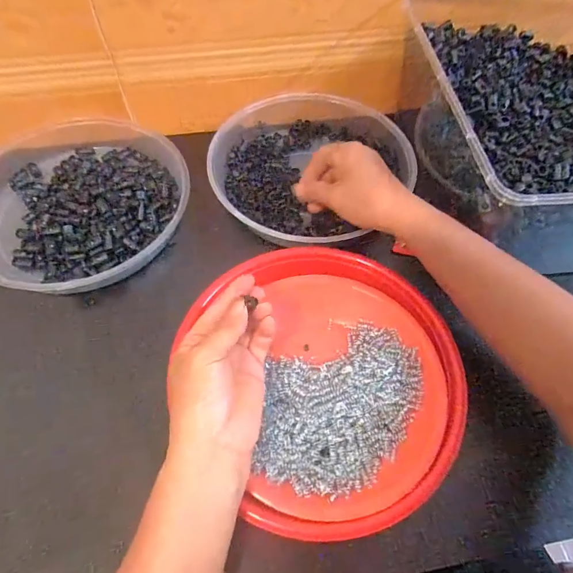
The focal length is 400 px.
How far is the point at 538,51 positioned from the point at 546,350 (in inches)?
14.66

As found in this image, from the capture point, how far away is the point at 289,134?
505 millimetres

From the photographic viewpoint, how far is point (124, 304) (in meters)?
0.39

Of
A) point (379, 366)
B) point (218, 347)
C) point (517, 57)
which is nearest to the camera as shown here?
point (218, 347)

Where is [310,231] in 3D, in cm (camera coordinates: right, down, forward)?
(2.6, -6.0, 43.0)

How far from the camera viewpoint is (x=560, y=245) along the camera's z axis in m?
0.55

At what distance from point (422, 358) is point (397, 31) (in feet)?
1.26

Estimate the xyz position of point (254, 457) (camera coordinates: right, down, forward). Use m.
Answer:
(-0.024, 0.128, 0.296)

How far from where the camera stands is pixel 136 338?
395 millimetres

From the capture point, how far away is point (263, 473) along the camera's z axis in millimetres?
292

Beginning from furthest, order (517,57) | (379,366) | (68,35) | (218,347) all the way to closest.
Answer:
(68,35), (517,57), (379,366), (218,347)

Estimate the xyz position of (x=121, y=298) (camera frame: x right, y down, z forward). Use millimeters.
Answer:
(-163, 12, 392)

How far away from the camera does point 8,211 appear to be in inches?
17.05

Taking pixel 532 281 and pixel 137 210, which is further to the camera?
pixel 137 210

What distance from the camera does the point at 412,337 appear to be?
13.79 inches

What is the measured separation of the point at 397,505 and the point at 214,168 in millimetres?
362

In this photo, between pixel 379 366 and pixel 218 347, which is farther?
pixel 379 366

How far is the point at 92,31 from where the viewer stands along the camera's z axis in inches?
28.15

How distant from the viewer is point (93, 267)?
38.3cm

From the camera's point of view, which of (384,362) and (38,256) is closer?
(384,362)

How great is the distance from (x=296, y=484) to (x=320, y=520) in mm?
28

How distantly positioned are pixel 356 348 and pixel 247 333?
0.355ft

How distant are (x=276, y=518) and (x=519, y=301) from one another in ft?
0.81
